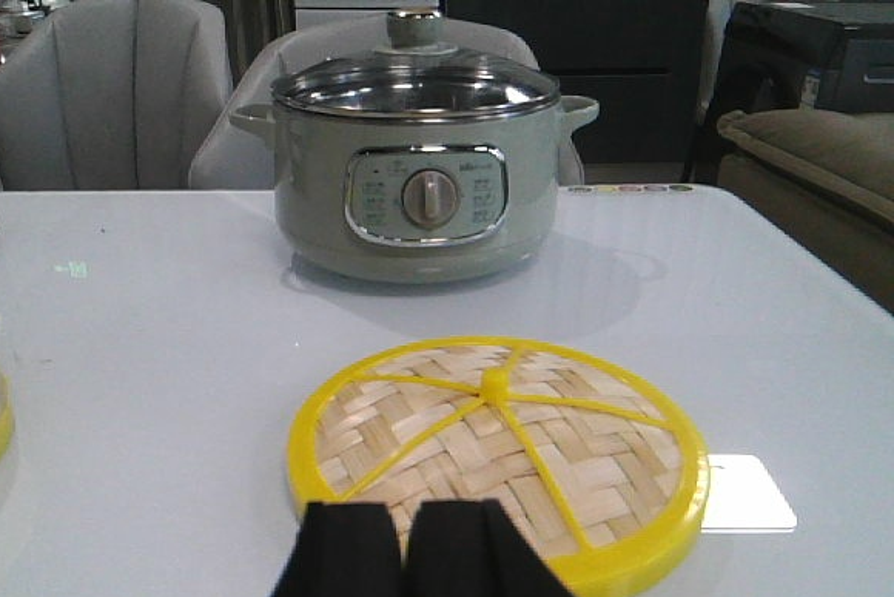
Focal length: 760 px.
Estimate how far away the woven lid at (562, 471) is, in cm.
40.3
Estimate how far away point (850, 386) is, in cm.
48.4
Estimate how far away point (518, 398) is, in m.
0.397
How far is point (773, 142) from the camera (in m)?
1.460
